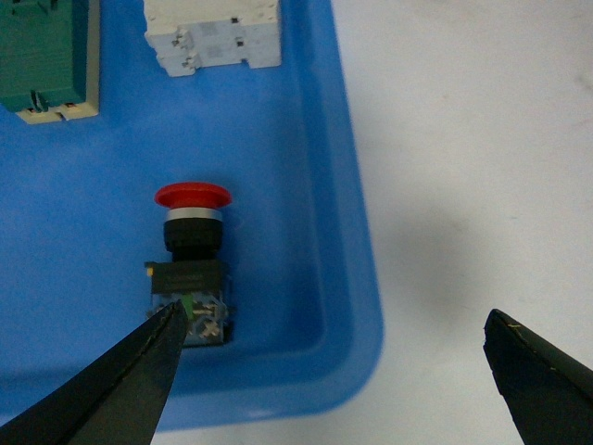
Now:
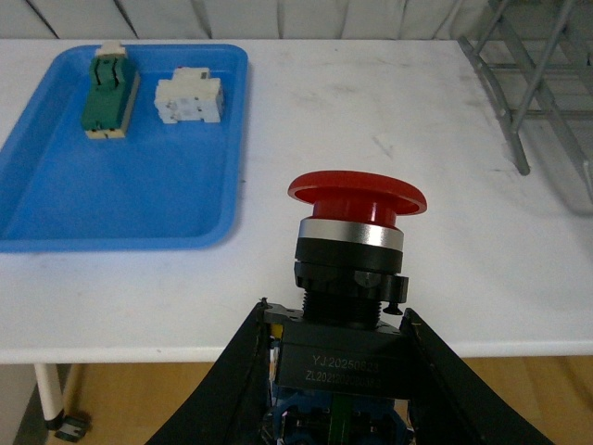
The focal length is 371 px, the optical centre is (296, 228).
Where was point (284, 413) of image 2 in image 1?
moved
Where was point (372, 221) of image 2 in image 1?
moved
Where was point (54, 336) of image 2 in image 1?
out of view
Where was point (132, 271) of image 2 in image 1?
out of view
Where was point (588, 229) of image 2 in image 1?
out of view
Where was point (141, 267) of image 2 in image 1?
out of view
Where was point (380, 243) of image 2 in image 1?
moved
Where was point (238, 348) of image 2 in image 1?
on the gripper
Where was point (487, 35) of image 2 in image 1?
out of view
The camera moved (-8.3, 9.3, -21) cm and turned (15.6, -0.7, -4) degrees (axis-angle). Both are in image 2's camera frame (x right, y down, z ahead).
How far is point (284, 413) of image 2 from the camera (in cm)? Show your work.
Same point in image 1: it moved, so can't triangulate
Estimated depth ≈ 8.4 cm
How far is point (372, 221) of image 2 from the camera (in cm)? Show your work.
Same point in image 1: it moved, so can't triangulate
Estimated depth ≈ 8.8 cm
